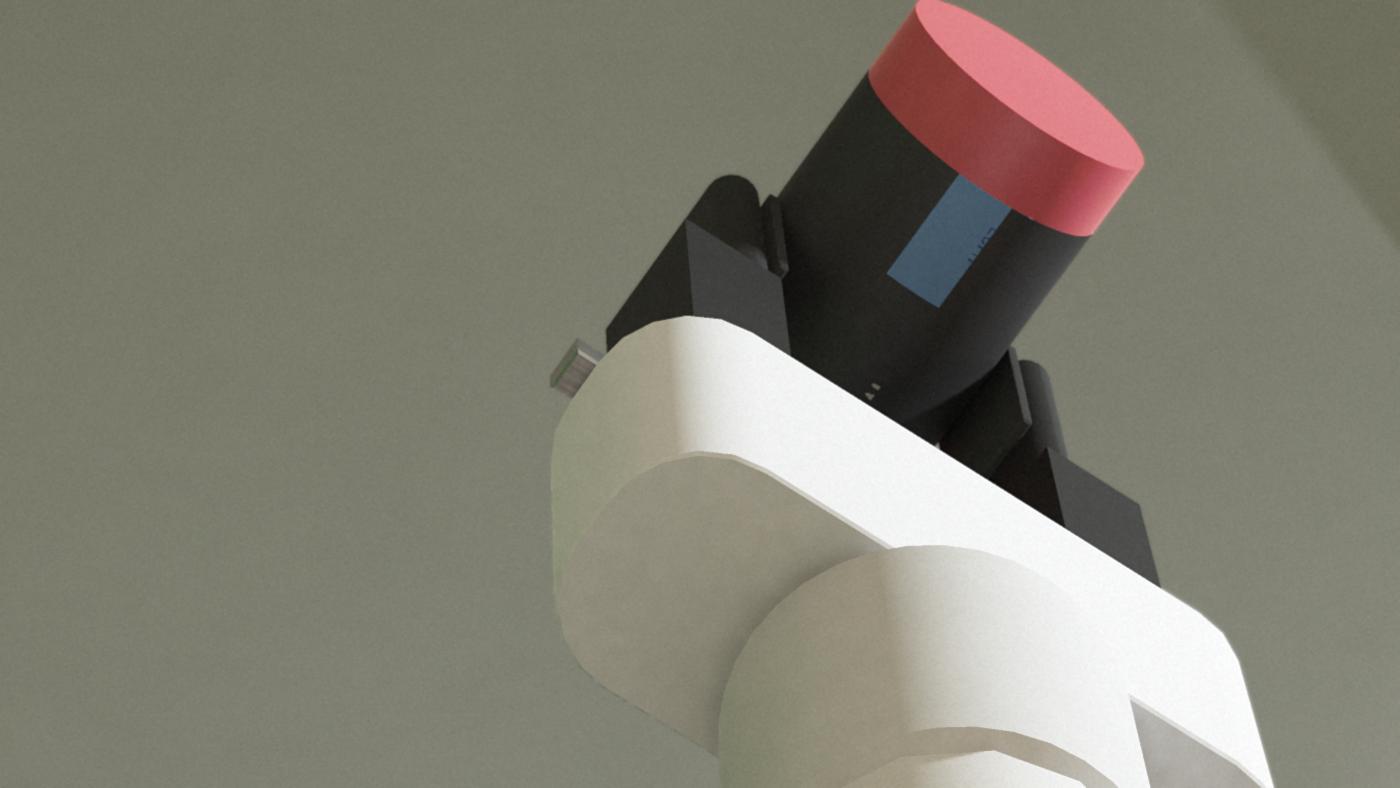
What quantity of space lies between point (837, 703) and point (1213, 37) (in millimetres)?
2104

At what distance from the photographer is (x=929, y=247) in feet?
3.568

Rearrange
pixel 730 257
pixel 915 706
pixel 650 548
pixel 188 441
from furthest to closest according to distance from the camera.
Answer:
1. pixel 188 441
2. pixel 730 257
3. pixel 650 548
4. pixel 915 706

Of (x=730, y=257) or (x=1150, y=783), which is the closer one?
(x=1150, y=783)

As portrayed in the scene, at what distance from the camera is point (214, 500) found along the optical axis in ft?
8.859

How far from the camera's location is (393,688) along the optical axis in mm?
2592

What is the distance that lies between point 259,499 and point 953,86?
163.8 cm

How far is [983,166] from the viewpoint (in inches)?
42.61

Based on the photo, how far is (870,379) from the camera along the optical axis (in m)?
1.096

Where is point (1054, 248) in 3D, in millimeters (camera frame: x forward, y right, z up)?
(1095, 63, 26)

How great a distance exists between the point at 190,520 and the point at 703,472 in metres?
1.769

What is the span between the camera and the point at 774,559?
0.940 m

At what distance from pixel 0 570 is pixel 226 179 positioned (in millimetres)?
306

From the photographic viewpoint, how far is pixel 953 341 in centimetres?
109.6

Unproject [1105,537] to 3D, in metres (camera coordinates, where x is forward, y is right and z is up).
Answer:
(1.051, 0.070, -0.025)

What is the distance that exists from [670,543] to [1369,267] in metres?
1.904

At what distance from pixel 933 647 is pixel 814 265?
0.668 feet

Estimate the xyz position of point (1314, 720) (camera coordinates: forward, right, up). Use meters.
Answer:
(2.557, 0.257, -0.136)

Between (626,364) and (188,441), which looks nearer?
(626,364)

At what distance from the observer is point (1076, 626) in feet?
3.050

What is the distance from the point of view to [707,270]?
104.0 centimetres

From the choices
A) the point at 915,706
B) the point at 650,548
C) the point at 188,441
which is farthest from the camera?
the point at 188,441
